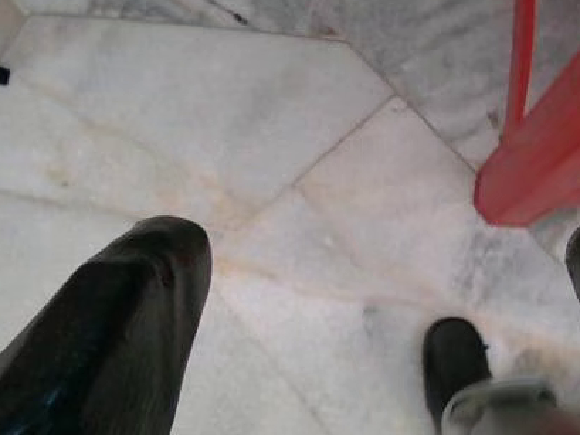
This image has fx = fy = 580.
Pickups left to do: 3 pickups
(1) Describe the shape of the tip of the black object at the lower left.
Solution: Rounded and blunt
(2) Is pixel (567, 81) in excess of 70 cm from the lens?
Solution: Nope.
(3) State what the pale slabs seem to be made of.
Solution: Marble or similar stone
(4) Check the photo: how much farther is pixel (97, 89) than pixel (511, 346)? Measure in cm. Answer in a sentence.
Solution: Along the viewing axis, pixel (97, 89) lies beyond pixel (511, 346) by 12.9 cm.
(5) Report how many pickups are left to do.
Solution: There are 3 pickups left to do.
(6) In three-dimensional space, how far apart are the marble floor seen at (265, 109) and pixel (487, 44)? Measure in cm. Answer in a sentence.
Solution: distance from the marble floor seen at (265, 109) to pixel (487, 44) is roughly 27.3 cm
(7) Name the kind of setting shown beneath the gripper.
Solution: A tiled stone floor
